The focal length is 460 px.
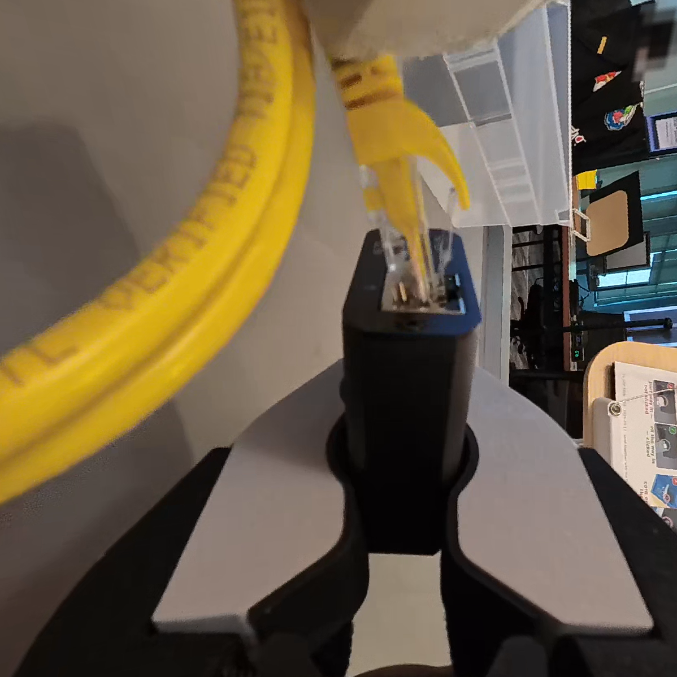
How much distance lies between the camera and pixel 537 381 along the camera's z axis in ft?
5.808

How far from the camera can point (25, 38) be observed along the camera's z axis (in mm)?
131

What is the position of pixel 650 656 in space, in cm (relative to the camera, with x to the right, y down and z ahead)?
(4.0, 4.1, 4.7)

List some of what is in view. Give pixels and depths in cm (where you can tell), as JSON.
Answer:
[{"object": "plug", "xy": [410, 237], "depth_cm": 6.9}, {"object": "cord", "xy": [193, 272]}, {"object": "switch", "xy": [407, 378], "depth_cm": 6.8}]

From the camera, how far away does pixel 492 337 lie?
0.548m

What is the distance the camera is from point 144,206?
0.152 m

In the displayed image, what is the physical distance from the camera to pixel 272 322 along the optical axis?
0.640 ft

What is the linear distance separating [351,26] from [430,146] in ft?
0.054

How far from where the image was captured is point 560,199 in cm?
34.1

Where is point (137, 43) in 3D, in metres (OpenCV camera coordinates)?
(-0.055, -0.083, 0.157)

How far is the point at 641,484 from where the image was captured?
0.347m

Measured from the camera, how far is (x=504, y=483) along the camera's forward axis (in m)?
0.077

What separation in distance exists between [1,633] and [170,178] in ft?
0.421
